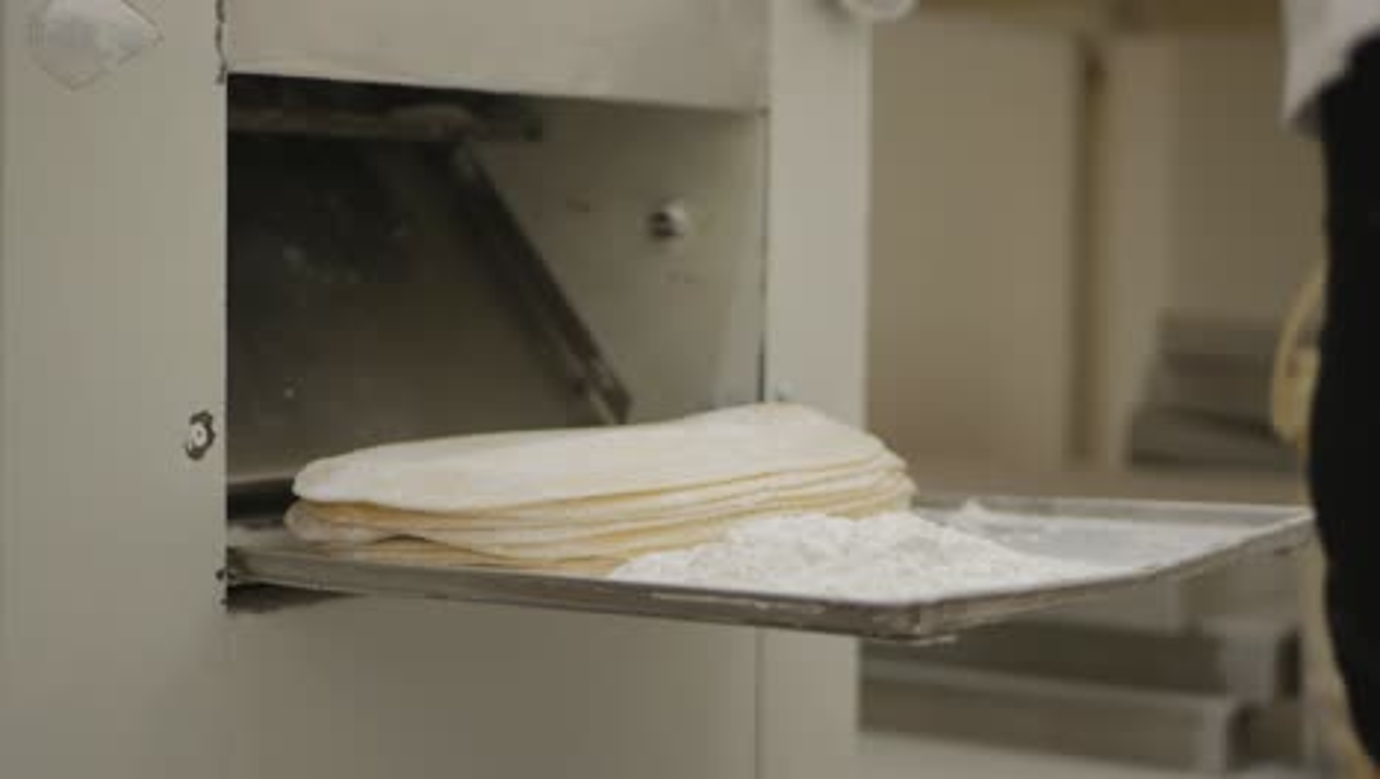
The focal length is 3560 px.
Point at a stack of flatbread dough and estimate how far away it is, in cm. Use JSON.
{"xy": [594, 488], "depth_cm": 217.7}
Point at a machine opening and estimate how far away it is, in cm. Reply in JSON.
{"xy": [476, 267], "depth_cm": 267.0}
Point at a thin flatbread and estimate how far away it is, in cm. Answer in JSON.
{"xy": [585, 464], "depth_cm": 221.0}
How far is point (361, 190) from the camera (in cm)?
264.4
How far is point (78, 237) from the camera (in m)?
2.098
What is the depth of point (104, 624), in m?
2.118
